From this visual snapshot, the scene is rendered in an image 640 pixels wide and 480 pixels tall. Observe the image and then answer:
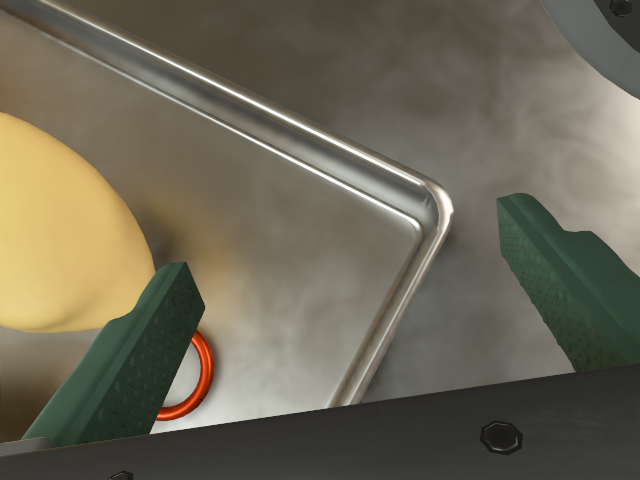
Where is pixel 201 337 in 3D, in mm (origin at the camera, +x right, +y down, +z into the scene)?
(-106, 87, 411)

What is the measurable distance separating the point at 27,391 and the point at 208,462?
45.8 centimetres

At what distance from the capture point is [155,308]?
0.131 meters

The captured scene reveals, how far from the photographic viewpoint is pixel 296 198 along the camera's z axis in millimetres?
437

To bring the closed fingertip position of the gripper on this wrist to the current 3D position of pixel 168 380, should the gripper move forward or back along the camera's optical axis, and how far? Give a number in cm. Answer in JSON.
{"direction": "back", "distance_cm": 2.3}

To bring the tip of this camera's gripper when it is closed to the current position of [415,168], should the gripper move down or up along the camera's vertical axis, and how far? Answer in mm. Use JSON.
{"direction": "up", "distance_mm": 74}

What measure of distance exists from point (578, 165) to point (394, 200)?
0.177m

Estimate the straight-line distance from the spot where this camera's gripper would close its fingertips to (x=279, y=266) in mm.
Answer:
278

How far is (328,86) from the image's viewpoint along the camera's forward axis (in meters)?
0.464

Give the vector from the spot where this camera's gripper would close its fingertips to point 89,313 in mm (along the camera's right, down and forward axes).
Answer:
(-166, 45, 167)

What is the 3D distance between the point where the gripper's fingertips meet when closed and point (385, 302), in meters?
0.267

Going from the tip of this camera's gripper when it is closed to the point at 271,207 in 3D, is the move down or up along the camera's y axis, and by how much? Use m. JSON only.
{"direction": "up", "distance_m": 0.036}

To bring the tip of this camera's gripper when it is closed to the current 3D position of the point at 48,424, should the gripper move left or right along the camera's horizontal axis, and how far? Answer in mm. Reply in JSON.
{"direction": "left", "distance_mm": 63}

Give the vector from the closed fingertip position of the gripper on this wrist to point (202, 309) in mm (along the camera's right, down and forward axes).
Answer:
(-47, 19, 8)

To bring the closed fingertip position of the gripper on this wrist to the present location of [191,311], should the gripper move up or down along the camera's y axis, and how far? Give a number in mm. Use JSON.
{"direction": "down", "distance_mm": 18}

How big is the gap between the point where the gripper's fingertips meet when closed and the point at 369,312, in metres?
0.267

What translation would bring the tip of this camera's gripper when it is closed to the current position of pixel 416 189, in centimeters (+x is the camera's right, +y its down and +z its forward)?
(6.7, -4.4, 19.8)

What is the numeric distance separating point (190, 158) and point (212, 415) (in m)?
0.242

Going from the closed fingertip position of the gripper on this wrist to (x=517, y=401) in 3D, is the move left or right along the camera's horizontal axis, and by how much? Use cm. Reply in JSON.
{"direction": "right", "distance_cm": 1.8}

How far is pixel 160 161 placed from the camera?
458mm
